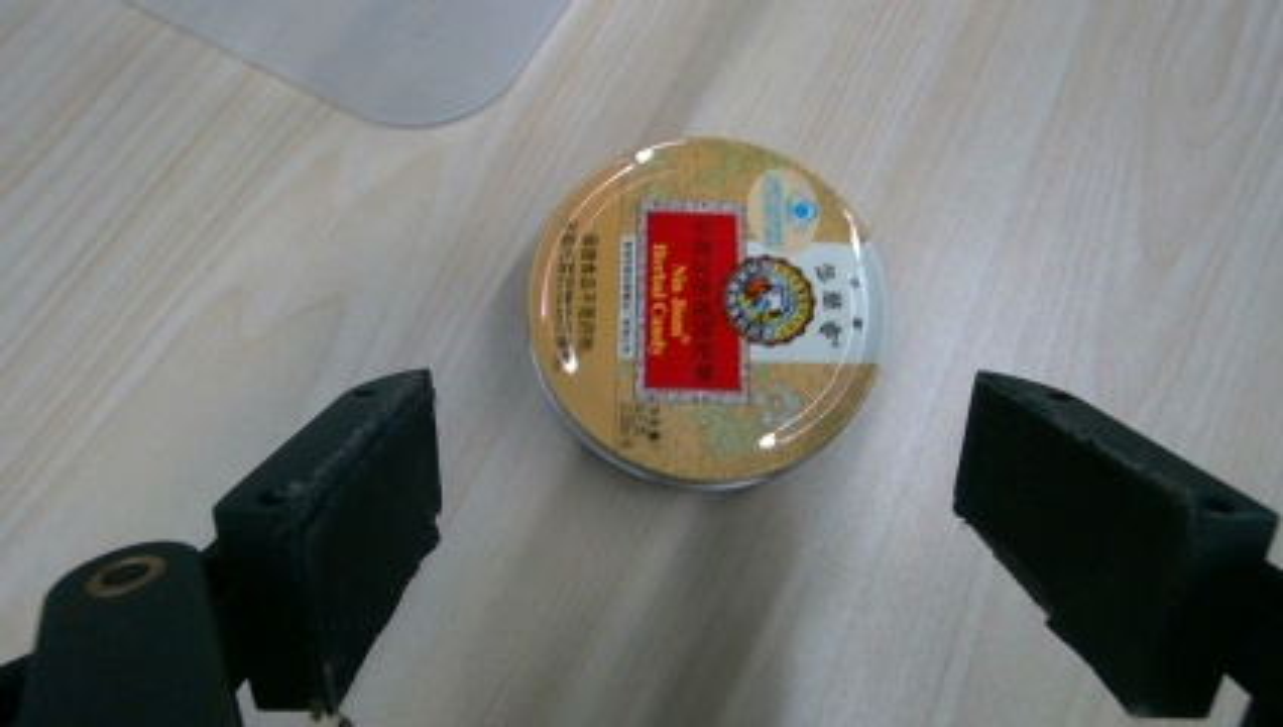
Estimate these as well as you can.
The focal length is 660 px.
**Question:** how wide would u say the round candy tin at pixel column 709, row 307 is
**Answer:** 0.068 m

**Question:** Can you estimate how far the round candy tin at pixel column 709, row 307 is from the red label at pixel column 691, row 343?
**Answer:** 0.008 m

